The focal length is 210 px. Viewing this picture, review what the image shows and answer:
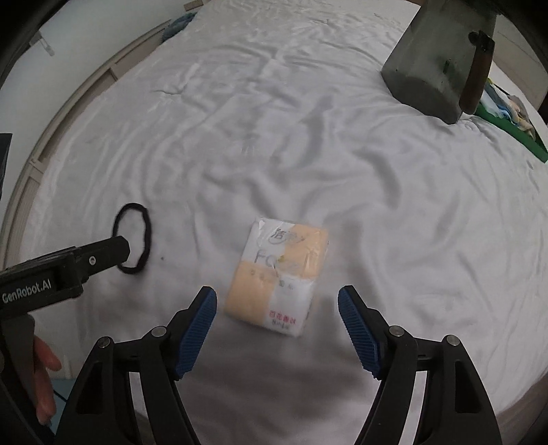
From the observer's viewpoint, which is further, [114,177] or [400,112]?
[114,177]

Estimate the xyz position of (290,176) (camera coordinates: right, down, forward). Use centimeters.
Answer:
(1.4, -4.6, 16.4)

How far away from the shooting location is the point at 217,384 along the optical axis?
12.2 cm

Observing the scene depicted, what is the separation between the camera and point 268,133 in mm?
184

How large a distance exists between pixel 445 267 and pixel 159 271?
225 millimetres

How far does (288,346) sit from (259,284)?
0.151 feet

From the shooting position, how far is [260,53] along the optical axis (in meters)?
0.257

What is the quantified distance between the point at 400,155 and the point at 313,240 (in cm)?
11.3

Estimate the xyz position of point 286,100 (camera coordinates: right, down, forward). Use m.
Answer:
(0.014, -0.144, 0.198)

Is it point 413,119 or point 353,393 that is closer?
point 353,393

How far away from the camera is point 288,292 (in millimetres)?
122

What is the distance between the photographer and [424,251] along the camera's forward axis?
0.407 feet

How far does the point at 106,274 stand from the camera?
0.555 feet

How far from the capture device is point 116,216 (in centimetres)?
18.6

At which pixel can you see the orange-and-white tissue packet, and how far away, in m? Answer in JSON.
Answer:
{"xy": [278, 279], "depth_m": 0.126}

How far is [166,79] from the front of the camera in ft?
0.908

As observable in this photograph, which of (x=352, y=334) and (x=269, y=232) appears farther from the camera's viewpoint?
(x=269, y=232)

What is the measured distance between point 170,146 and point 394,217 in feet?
0.755
